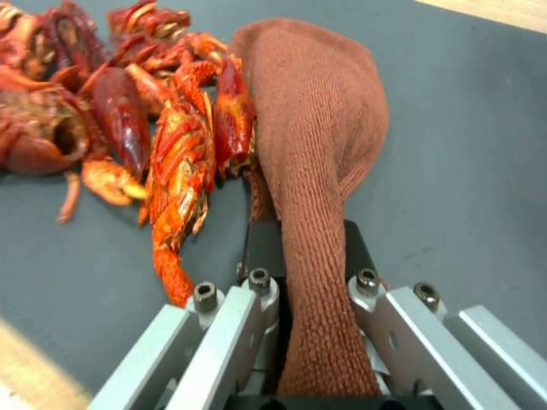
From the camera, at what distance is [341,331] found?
0.08 meters

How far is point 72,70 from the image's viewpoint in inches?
6.81

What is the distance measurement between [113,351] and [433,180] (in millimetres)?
207

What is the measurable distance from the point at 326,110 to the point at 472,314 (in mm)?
80

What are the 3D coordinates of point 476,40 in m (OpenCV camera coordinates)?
(0.205, -0.129, 0.278)

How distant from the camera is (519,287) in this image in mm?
165

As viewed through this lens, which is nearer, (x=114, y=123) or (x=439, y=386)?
(x=439, y=386)

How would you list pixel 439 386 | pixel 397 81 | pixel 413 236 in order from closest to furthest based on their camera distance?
1. pixel 439 386
2. pixel 413 236
3. pixel 397 81

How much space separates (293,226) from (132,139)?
0.10 meters

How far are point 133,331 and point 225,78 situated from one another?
0.346ft

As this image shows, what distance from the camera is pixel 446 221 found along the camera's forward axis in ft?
0.60

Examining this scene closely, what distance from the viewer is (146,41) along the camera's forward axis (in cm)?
19.0

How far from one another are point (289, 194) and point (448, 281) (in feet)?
0.39

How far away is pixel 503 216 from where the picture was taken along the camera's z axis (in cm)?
18.8

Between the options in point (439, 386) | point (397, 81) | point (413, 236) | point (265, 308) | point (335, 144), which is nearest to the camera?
point (439, 386)

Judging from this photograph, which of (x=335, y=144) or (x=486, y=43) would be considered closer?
(x=335, y=144)

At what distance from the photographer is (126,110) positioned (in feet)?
0.50

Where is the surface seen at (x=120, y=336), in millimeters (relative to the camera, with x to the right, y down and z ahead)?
(-68, 42, 122)

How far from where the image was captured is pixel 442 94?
9.39 inches

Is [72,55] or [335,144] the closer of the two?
[335,144]

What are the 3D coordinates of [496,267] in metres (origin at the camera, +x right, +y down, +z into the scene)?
(0.138, 0.026, 0.171)

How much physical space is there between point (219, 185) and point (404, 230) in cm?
11.8

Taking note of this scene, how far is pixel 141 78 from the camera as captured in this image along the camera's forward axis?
16.9cm
